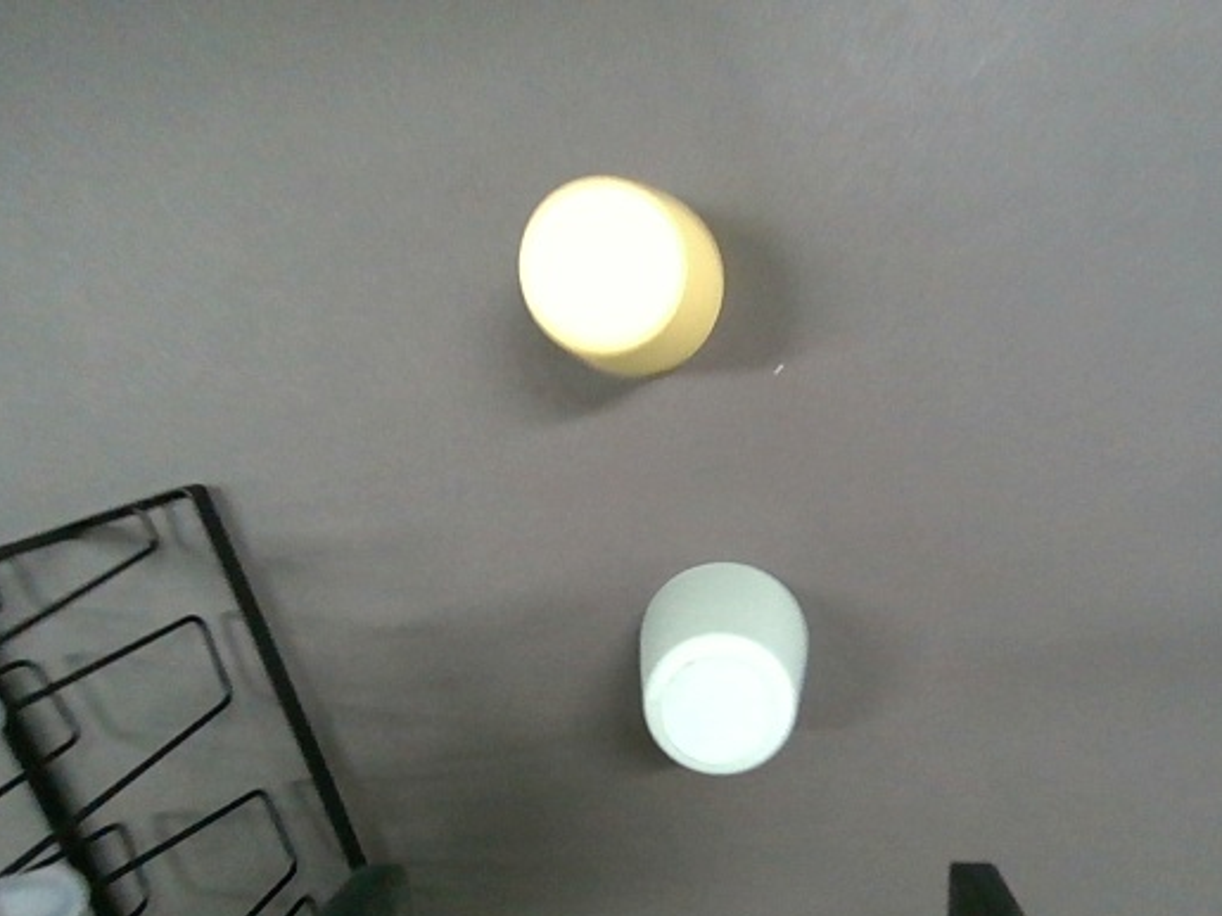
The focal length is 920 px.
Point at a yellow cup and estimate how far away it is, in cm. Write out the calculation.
Position in the image: (622, 271)
Endpoints: (590, 363), (649, 188)
Span in pixels = sqrt((649 - 590)^2 + (363 - 188)^2) = 185 px
True span: about 6.1 cm
Distance = focal length * true span / span in pixels = 920 * 6.1 / 185 = 30.3 cm
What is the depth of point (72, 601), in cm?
42.1
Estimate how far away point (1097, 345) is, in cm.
39.6
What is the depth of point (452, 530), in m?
0.415
